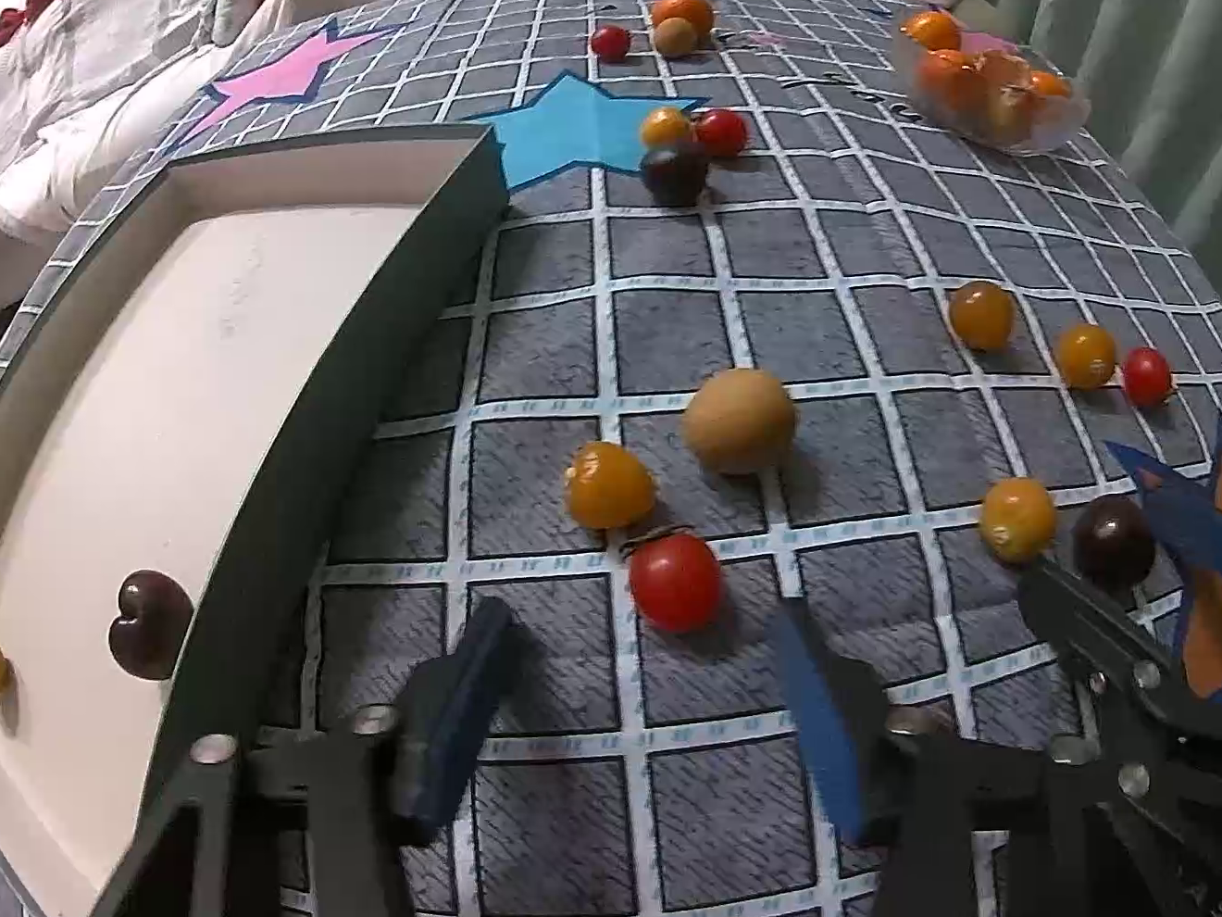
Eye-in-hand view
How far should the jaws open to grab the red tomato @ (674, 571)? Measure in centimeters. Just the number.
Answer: 1.9
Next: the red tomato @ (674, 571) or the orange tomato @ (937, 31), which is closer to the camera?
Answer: red tomato
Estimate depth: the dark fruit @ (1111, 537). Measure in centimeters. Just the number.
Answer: 11.5
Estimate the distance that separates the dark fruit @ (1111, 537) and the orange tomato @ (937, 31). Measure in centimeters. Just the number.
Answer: 29.2
